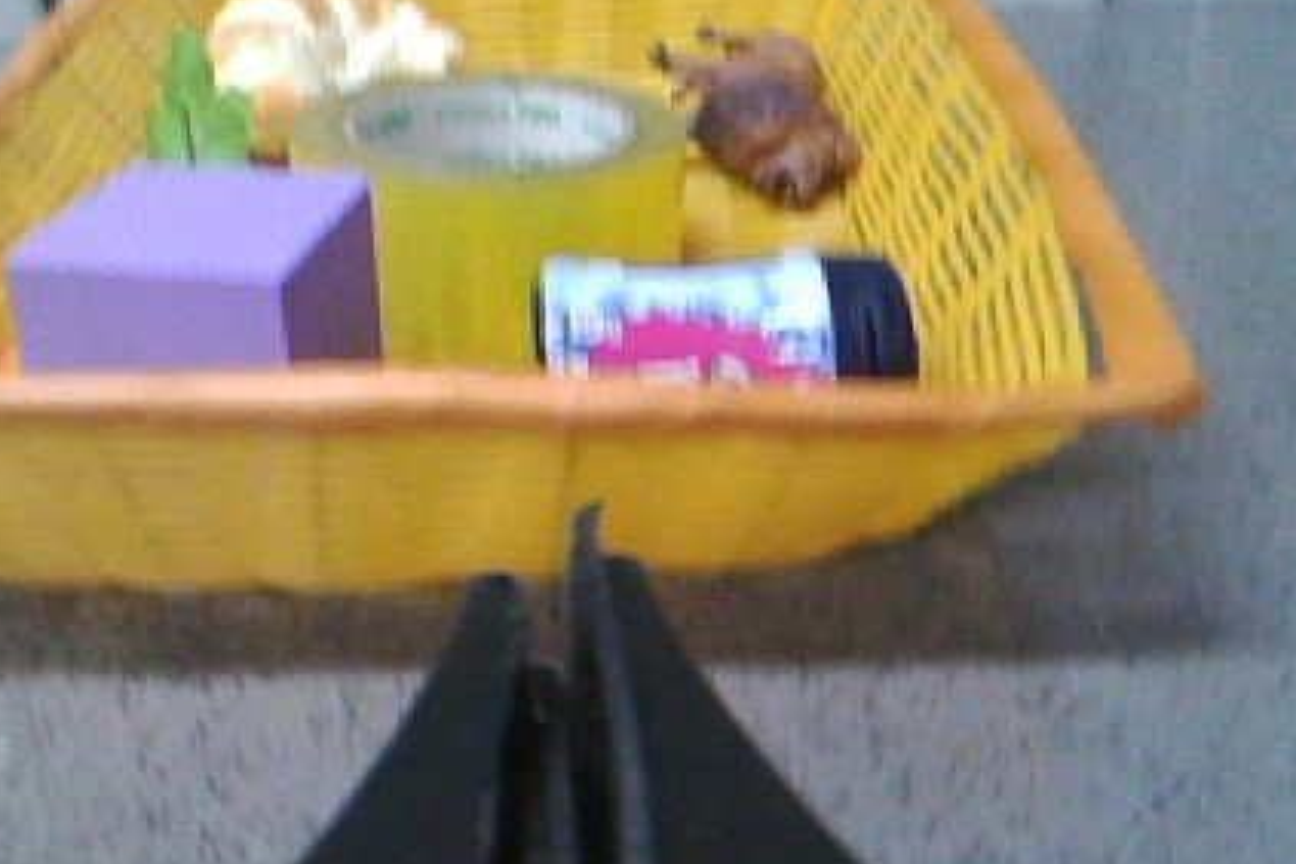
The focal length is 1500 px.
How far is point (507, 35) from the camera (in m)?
0.609
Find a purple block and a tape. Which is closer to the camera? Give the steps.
Purple block: at (194, 271), depth ≈ 30.0 cm
Tape: at (488, 203), depth ≈ 37.0 cm
Compare the depths: 30.0 < 37.0
Closer to the camera: purple block
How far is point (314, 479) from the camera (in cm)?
27.1
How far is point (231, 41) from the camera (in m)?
0.525
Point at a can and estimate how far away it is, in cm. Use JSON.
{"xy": [727, 323], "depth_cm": 31.1}
